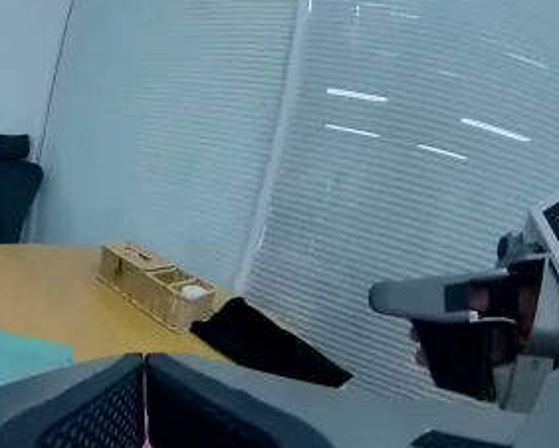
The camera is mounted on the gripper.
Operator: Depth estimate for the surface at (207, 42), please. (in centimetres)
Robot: About 90.8 centimetres
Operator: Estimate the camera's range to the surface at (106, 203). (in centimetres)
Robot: About 99.9 centimetres
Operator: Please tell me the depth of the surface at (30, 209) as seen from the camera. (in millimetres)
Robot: About 997 millimetres
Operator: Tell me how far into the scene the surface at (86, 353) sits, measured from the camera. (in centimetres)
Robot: About 39.2 centimetres
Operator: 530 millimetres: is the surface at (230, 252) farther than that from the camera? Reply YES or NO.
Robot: YES
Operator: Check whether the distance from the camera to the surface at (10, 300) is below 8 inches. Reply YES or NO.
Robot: NO
